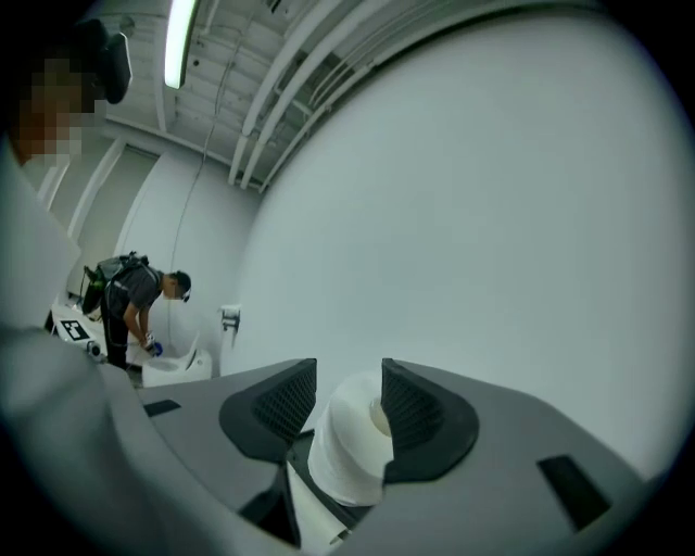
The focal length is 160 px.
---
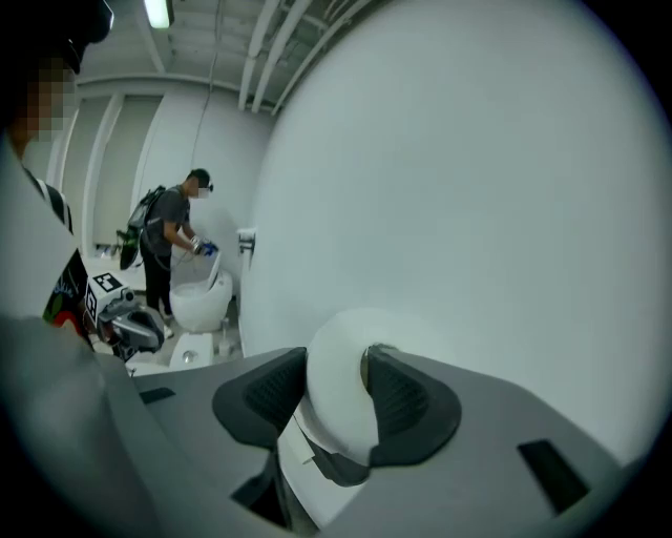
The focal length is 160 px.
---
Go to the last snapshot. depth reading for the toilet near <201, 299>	105.9 cm
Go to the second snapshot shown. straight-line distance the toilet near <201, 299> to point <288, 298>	120.0 cm
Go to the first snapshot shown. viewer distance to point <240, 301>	104.1 cm
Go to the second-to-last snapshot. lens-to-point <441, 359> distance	14.8 cm
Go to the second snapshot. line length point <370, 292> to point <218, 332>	164.9 cm
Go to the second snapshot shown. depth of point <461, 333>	10.9 cm
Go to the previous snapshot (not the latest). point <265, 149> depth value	139.5 cm
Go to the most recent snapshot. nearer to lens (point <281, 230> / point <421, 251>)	point <421, 251>
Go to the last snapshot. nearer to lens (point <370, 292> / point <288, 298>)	point <370, 292>
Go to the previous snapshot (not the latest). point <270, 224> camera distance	94.6 cm
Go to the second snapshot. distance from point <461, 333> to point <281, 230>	52.8 cm
